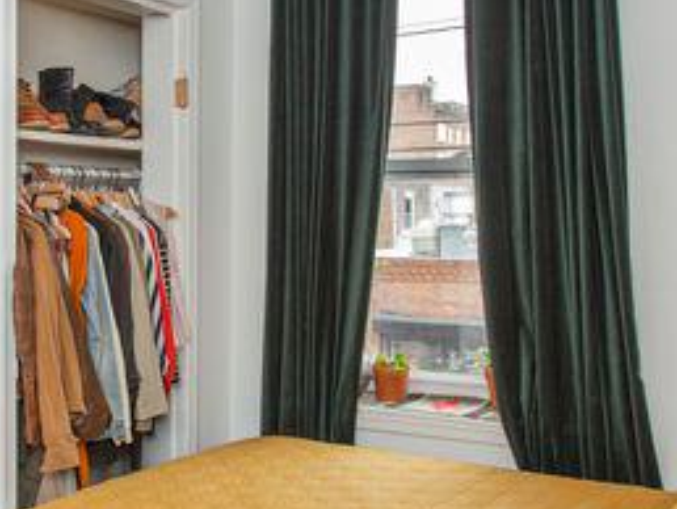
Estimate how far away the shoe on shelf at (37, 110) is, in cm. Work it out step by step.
Edge pixels: (23, 78), (23, 128)
Physical span ~ 15.2 cm
Span in the image = 128 - 78 = 50 px
Focal length ~ 980 px
Distance = focal length * physical span / span in the image = 980 * 15.2 / 50 = 297.9 cm
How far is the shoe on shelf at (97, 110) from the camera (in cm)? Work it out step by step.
Edge pixels: (71, 110), (131, 110)
Physical span ~ 19.9 cm
Span in the image = 131 - 71 = 60 px
Distance = focal length * physical span / span in the image = 980 * 19.9 / 60 = 325.0 cm
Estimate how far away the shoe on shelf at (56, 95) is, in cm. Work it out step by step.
Edge pixels: (66, 66), (66, 125)
Physical span ~ 18.9 cm
Span in the image = 125 - 66 = 59 px
Distance = focal length * physical span / span in the image = 980 * 18.9 / 59 = 313.9 cm
